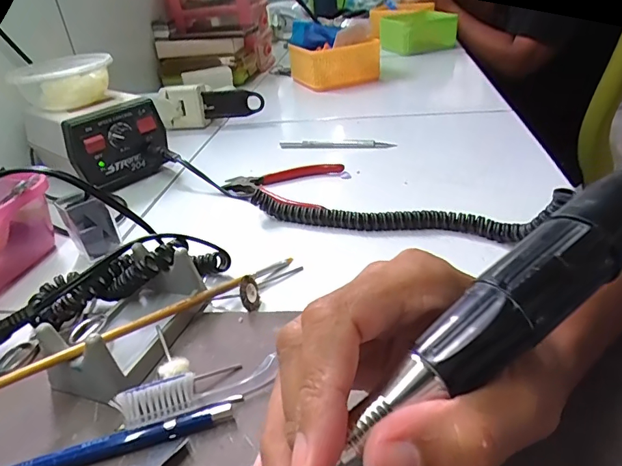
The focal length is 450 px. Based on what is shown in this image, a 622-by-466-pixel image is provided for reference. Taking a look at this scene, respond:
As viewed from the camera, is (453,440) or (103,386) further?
(103,386)

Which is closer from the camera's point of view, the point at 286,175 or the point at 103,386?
the point at 103,386

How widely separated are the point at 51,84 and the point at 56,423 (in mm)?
378

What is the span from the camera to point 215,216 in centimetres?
45.2

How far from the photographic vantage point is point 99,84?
19.33 inches

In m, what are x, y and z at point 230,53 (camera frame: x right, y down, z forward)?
(-0.147, -0.328, 0.830)

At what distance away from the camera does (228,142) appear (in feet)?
2.194

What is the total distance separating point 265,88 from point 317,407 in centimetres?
88.4

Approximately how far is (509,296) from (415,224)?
0.236 metres

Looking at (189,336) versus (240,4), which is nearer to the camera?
(189,336)

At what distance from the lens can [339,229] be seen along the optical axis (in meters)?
0.382

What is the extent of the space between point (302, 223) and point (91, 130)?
243mm

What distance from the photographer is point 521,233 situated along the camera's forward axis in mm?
330

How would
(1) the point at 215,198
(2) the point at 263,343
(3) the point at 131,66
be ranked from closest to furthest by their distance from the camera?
1. (2) the point at 263,343
2. (1) the point at 215,198
3. (3) the point at 131,66

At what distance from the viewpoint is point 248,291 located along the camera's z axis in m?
0.304

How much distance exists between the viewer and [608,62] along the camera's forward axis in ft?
3.640

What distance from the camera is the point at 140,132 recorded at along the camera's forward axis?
49.4 centimetres

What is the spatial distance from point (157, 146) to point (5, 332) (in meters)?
0.276

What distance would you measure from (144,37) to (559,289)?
34.64 inches

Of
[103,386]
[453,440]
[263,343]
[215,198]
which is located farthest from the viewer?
[215,198]

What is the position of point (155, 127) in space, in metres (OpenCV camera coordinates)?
(-0.173, -0.117, 0.505)

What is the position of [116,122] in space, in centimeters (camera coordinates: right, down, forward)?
(-20.4, -11.5, 47.5)

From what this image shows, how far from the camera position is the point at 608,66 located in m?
1.103
